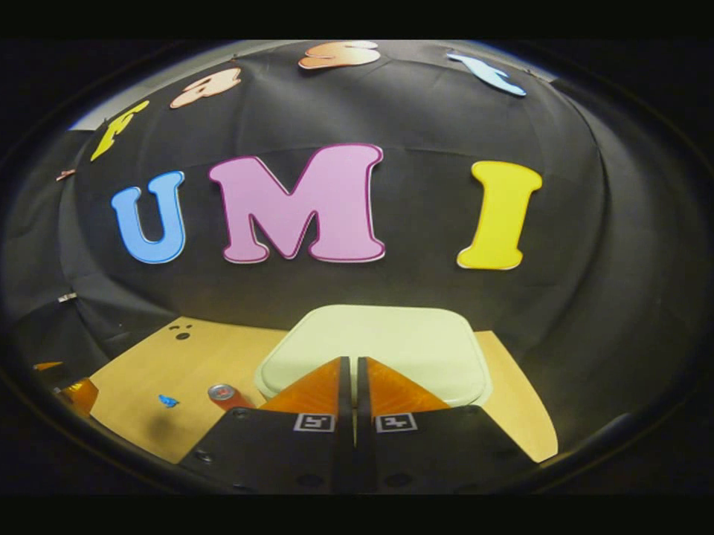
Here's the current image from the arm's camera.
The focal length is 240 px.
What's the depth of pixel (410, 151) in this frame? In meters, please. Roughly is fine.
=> 0.39 meters
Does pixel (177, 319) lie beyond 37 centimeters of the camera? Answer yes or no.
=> yes
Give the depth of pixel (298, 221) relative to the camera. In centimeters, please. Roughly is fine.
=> 47 centimeters
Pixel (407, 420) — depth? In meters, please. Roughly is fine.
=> 0.07 meters
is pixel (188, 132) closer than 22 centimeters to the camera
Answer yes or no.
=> no
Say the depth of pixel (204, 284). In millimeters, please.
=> 586 millimeters
